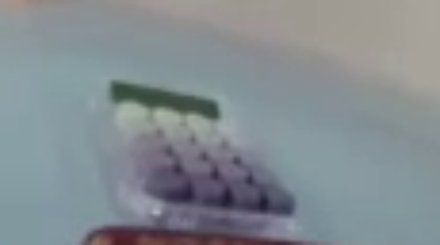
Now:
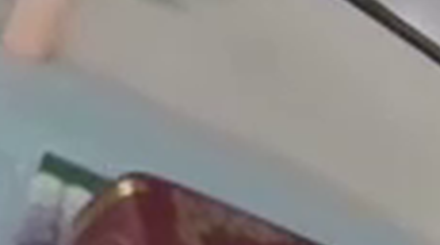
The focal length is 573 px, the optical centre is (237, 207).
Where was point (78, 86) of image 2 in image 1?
[83, 17]
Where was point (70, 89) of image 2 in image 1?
[79, 22]
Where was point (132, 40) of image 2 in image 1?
out of view
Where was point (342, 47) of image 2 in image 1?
out of view
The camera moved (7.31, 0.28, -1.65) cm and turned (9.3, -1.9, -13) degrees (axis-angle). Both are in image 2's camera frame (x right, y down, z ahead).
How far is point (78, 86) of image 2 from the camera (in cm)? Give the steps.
In image 1: (83, 17)
Lens distortion: too large to triangulate
Depth: about 60.9 cm
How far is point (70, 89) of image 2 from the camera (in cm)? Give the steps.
In image 1: (79, 22)
Lens distortion: too large to triangulate
Depth: about 58.3 cm
